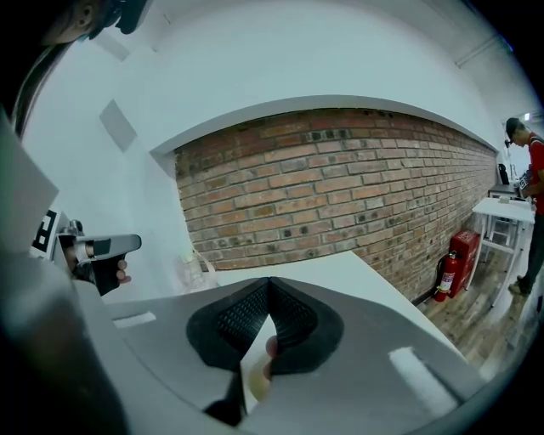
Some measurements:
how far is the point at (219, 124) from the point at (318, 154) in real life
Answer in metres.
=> about 0.439 m
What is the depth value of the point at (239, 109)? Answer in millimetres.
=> about 372 mm
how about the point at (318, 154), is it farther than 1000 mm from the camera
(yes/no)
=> no
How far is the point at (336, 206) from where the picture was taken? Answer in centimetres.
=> about 54.7 cm
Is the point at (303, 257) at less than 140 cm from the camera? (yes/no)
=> yes
